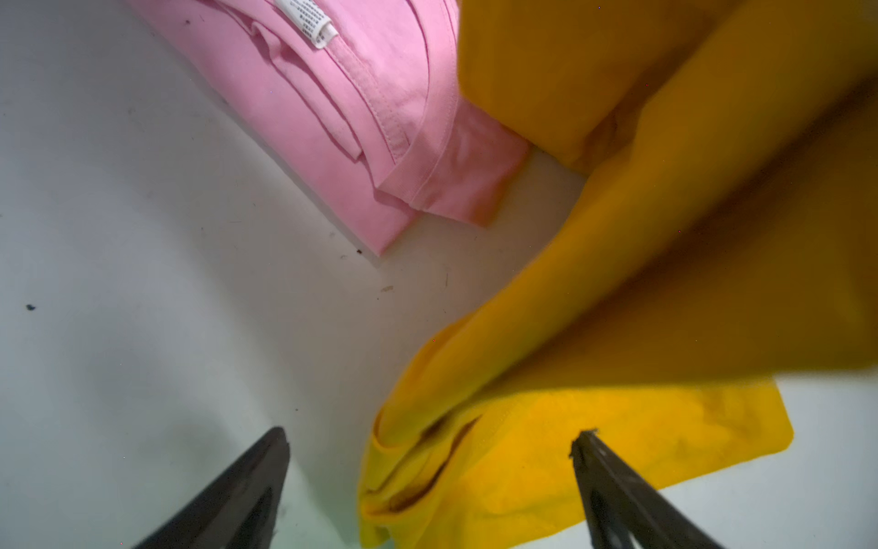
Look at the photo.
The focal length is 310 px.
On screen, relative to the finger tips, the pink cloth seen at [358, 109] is higher.
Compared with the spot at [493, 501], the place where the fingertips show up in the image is higher.
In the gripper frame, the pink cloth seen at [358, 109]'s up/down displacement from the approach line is 85 mm up.
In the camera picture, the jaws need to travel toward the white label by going up.
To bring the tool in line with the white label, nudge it left.
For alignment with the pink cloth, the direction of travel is left.
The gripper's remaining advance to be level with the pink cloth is 126 mm.
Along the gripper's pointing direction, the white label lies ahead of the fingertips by 143 mm.
